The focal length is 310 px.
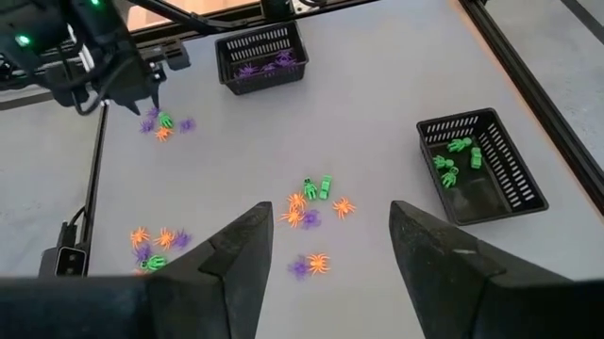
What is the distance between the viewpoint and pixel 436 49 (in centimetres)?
56.3

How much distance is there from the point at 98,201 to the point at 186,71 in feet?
0.961

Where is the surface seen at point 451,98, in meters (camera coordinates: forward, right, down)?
(0.513, 0.257, -0.118)

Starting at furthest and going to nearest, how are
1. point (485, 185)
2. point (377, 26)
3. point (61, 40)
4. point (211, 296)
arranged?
point (377, 26), point (485, 185), point (61, 40), point (211, 296)

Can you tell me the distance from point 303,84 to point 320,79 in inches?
1.27

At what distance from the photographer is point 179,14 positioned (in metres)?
0.582

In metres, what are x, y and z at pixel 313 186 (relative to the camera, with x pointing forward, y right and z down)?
(0.465, 0.023, 0.028)

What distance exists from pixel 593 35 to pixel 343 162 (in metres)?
1.914

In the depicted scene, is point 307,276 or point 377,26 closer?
point 307,276

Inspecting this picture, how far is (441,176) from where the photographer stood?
0.451m

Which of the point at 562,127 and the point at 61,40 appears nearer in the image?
the point at 61,40

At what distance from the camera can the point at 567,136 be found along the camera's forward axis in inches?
17.74

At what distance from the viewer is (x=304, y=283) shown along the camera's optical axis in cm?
41.4

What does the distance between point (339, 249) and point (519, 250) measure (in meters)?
0.235

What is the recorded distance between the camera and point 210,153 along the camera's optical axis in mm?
520

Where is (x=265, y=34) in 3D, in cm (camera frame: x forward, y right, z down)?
(57.4, -6.2, -25.2)

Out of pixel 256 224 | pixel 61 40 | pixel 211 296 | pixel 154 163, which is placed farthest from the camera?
pixel 154 163

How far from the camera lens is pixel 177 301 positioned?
0.133ft

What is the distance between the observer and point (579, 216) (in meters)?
0.407

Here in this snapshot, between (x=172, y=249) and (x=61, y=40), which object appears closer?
(x=61, y=40)

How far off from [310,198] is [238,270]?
0.398 m

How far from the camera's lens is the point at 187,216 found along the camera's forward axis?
1.557 ft

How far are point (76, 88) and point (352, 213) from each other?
0.394m
